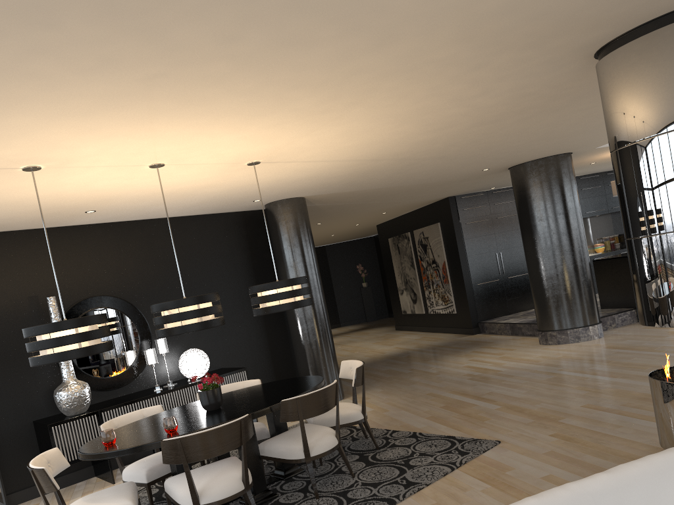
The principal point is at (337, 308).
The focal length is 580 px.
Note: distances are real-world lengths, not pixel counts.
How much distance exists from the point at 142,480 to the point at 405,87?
3.46 m

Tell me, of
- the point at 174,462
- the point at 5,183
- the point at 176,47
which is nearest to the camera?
the point at 176,47

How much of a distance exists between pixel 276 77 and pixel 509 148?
4611mm

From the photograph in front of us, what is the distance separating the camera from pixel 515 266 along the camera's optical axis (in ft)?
38.2

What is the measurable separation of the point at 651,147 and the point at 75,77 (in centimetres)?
324

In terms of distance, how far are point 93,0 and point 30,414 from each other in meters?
5.02

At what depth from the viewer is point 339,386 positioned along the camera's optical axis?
305 inches

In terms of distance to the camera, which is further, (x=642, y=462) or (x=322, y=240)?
(x=322, y=240)

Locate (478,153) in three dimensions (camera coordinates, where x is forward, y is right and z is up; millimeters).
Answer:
(6913, 1680, 1841)

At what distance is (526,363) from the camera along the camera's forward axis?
7.73m

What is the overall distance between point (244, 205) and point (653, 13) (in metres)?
5.05

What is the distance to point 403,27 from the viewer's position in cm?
283

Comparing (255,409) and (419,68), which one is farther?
(255,409)

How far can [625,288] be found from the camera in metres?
9.31

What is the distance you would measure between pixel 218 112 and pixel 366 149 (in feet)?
7.18

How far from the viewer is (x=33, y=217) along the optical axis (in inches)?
220

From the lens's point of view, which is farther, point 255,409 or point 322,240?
point 322,240

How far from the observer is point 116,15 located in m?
2.19

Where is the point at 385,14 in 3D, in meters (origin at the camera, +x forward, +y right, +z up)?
(2.63, 0.22, 1.33)

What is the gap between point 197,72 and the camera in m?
2.88

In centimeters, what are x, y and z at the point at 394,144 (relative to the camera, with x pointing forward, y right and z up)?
(547, 54, 154)

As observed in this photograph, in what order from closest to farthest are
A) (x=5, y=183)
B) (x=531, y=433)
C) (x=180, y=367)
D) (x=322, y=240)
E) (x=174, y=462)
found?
(x=174, y=462)
(x=5, y=183)
(x=531, y=433)
(x=180, y=367)
(x=322, y=240)

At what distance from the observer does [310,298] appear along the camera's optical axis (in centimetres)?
509
